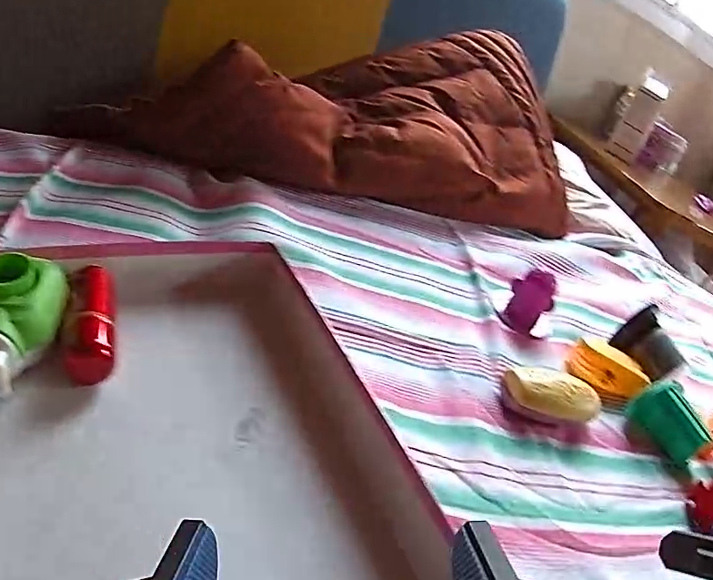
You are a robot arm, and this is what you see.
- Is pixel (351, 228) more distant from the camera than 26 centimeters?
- yes
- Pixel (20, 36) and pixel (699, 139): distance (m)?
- 1.811 meters
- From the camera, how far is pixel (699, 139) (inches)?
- 59.3 inches
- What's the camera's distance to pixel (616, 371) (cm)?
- 38.7 centimeters
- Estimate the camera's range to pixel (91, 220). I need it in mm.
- 343 millimeters
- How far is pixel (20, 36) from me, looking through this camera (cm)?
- 79.3 centimeters
